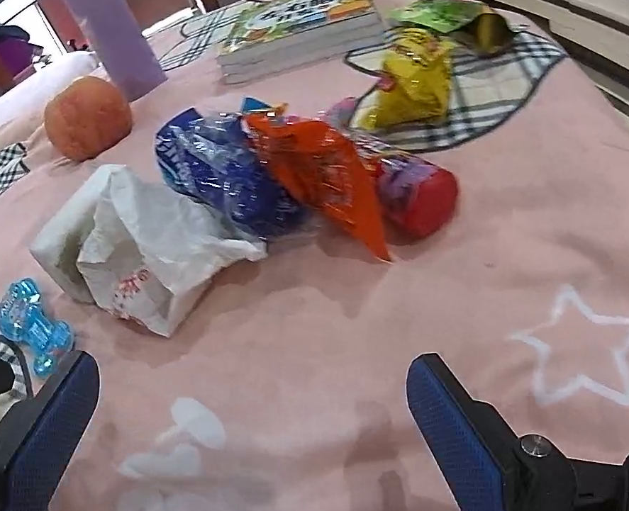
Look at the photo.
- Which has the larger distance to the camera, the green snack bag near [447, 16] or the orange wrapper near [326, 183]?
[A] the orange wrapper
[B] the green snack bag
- B
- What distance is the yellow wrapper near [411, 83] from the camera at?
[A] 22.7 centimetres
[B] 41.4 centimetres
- A
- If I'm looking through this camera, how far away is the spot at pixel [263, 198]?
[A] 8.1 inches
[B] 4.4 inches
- A
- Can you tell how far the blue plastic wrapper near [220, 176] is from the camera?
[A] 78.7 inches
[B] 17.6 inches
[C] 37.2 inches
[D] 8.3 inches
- D
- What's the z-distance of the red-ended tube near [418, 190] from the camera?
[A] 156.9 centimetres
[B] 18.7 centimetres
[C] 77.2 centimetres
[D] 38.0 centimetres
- B
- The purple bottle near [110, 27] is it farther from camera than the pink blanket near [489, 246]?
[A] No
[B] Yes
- B
